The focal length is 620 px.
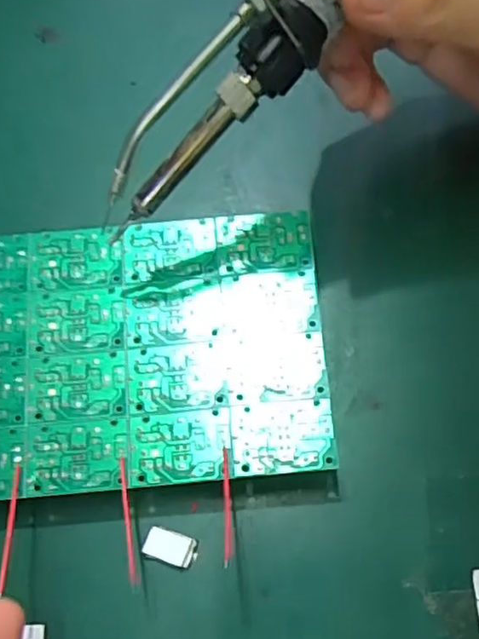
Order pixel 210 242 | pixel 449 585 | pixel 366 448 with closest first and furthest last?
pixel 449 585 < pixel 366 448 < pixel 210 242

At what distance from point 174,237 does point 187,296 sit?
1.00 inches

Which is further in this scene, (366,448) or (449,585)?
(366,448)

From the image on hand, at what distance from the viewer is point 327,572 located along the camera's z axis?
19.7 centimetres

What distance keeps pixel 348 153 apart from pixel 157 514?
16.9cm

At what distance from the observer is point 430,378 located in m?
0.228

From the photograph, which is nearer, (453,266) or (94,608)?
(94,608)

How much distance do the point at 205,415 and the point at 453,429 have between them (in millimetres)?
90

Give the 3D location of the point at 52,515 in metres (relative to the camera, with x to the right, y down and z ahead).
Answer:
(-0.066, 0.069, 0.214)

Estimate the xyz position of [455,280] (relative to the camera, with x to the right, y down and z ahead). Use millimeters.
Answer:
(85, -14, 251)

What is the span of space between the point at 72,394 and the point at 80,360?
1.3 centimetres

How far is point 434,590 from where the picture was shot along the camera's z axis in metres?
0.190

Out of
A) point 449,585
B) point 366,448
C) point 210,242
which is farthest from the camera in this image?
point 210,242

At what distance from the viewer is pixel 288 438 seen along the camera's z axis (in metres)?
0.206

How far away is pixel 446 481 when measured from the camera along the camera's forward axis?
0.687 feet

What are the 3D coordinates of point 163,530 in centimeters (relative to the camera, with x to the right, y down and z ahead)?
(-2.7, 7.2, 20.5)

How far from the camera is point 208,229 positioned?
0.818 ft

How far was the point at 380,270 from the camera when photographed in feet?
0.839

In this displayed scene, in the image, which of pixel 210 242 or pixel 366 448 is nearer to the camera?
pixel 366 448

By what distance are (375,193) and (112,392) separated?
137mm

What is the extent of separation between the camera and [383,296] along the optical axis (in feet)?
0.814

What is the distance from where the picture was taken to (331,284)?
9.87 inches

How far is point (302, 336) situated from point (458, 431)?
66 mm
